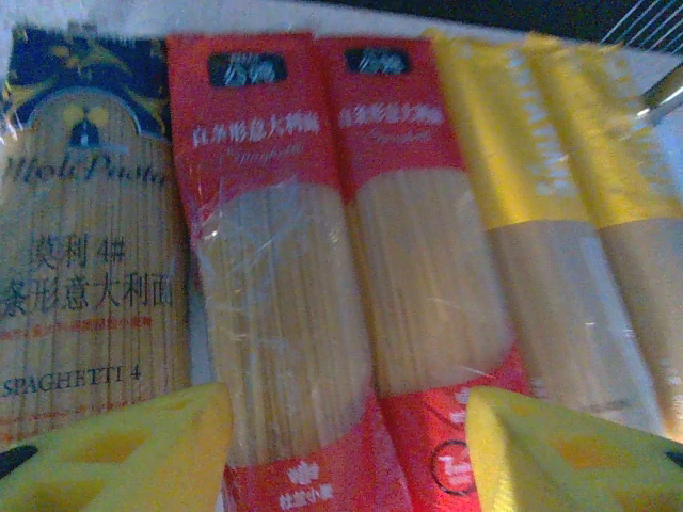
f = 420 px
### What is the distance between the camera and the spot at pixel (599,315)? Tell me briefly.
Depth: 22 cm.

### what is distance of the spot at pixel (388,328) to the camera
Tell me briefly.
It's about 19 cm away.

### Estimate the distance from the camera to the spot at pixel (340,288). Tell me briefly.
Depth: 18 cm.

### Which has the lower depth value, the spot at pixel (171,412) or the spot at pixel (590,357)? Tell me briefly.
The spot at pixel (171,412), I think.

